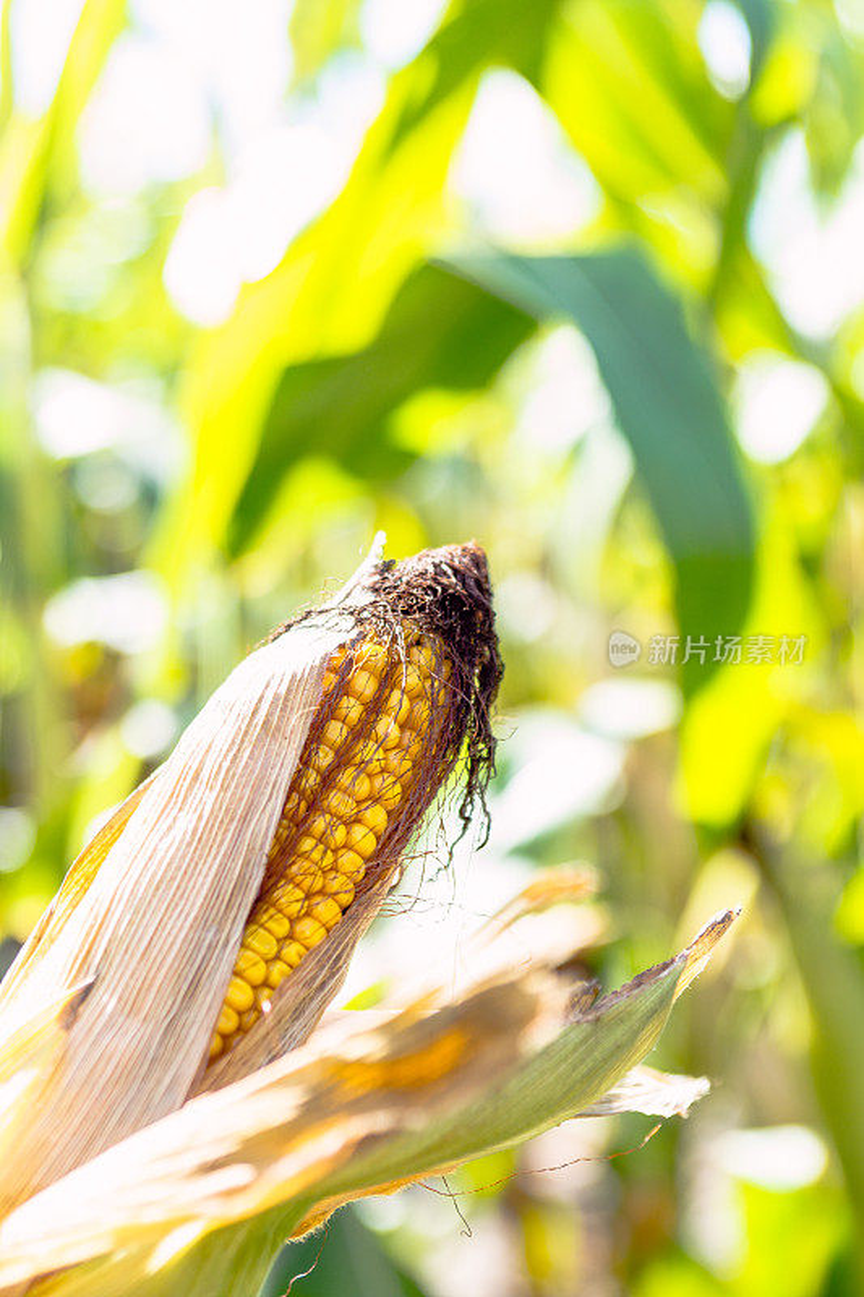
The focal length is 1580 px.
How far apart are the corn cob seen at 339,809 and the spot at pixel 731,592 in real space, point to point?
26.7 centimeters

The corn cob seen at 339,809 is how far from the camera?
43.8 centimeters

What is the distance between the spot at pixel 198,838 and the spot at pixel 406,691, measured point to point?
7.0 centimeters

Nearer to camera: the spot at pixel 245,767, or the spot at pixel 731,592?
the spot at pixel 245,767

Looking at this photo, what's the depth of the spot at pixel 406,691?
43.6 centimeters

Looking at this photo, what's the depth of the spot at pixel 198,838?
43.1 centimeters

